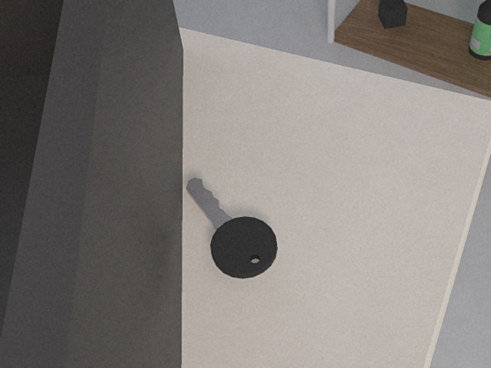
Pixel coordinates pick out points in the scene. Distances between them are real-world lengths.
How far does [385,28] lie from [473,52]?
0.219 m

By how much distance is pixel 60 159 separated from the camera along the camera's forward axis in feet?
0.448

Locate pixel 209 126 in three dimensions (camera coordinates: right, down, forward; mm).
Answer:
(-17, -27, 301)

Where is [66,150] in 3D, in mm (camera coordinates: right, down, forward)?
(-39, -7, 138)

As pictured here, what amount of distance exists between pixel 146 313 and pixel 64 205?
0.060 meters

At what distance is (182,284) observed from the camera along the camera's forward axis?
0.825ft

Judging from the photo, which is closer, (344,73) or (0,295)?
(0,295)

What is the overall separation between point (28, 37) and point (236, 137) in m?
0.113

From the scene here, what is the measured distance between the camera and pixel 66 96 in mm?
148

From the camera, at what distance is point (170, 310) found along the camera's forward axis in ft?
0.720

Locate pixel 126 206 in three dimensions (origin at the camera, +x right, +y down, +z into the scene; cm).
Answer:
(-3.1, 0.6, 16.6)

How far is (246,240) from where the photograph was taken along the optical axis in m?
0.257

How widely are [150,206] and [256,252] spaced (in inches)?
2.58

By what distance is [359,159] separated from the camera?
282 mm

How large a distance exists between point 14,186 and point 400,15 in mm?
1405

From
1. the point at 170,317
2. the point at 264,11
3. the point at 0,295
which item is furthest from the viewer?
the point at 264,11

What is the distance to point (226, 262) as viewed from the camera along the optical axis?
0.252m

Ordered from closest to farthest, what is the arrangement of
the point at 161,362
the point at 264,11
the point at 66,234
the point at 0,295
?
the point at 66,234 < the point at 161,362 < the point at 0,295 < the point at 264,11

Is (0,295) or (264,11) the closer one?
(0,295)

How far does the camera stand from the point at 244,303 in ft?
0.802

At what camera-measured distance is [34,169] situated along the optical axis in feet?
0.445

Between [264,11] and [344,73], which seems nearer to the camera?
[344,73]

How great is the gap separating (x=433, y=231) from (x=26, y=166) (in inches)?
7.14
